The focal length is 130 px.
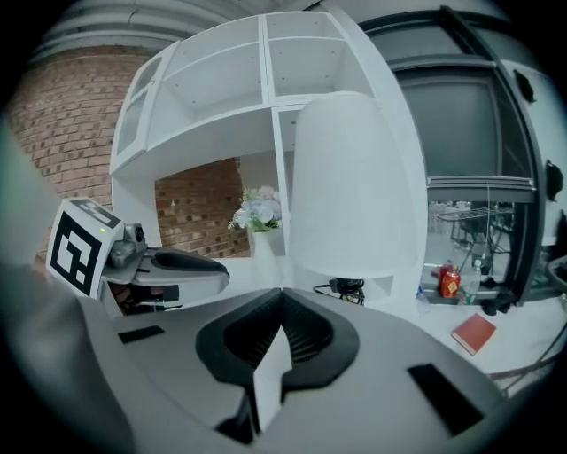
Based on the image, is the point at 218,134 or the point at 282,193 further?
the point at 218,134

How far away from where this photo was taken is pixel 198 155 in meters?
0.42

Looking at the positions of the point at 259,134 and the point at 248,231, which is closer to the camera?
the point at 259,134

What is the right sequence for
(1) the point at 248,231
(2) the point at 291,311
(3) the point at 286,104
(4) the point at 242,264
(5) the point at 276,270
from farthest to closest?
(1) the point at 248,231
(4) the point at 242,264
(5) the point at 276,270
(3) the point at 286,104
(2) the point at 291,311

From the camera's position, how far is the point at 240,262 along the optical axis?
0.55 m

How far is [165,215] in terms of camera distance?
652 mm

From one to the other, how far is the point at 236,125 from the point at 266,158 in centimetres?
69.3

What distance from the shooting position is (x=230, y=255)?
98.4cm

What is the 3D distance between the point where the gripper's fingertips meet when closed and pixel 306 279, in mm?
353

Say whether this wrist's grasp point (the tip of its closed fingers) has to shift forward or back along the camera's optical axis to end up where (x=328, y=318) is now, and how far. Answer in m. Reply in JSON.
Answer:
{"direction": "back", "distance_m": 0.046}

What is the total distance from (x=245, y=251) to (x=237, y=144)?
86.9 cm

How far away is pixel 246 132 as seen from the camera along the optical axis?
1.106 feet

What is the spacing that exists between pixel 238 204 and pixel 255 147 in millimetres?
664

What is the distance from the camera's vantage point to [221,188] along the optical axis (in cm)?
92.8

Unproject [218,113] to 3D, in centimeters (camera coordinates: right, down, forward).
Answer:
(-30.7, -51.7, 47.9)

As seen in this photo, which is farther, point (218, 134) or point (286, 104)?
point (218, 134)

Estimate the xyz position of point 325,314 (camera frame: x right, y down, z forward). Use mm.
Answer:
(23, 50, 65)

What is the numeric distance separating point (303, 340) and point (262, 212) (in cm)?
30.8

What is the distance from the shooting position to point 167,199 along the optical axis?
2.160 ft

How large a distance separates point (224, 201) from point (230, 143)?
63.9cm

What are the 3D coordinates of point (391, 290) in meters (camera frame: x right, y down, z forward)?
(0.280, 0.171, 0.276)

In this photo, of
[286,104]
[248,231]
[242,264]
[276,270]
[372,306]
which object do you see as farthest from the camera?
[248,231]

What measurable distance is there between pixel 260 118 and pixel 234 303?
0.38 m

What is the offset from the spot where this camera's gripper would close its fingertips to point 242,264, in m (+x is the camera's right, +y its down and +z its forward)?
(-0.173, 0.116, 0.440)

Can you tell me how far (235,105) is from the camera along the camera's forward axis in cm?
46.5

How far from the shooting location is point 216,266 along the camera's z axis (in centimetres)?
14.9

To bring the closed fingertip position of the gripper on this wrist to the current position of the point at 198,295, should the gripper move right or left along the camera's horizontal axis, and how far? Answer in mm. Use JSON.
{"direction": "left", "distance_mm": 84}
